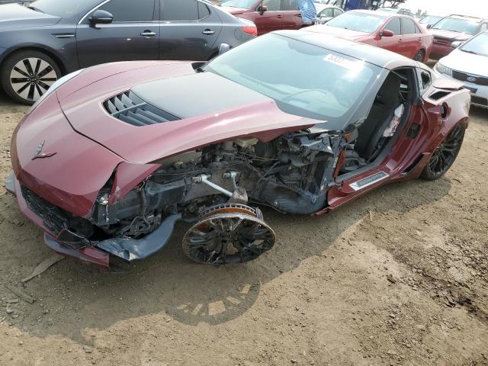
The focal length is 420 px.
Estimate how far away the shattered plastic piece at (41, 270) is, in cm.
268.6
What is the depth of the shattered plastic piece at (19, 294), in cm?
247.1
